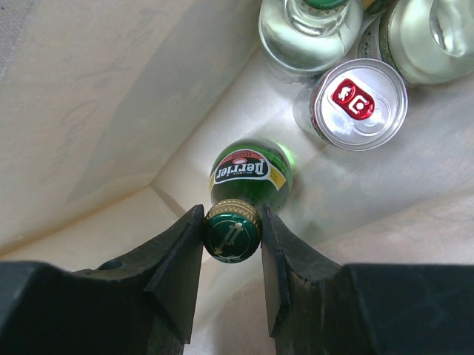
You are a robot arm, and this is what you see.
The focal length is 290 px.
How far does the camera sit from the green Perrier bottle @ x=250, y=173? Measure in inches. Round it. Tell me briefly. The estimated depth of the green Perrier bottle @ x=250, y=173 from the camera is 7 in.
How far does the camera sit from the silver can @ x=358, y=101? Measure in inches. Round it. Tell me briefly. The estimated depth of the silver can @ x=358, y=101 from the camera is 6 in.
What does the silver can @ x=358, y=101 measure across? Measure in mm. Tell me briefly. The physical width of the silver can @ x=358, y=101 comes out to 54 mm.
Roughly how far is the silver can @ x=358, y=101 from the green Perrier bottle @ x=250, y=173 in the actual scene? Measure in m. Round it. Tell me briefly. The Euclidean distance from the silver can @ x=358, y=101 to the green Perrier bottle @ x=250, y=173 measures 0.07 m.
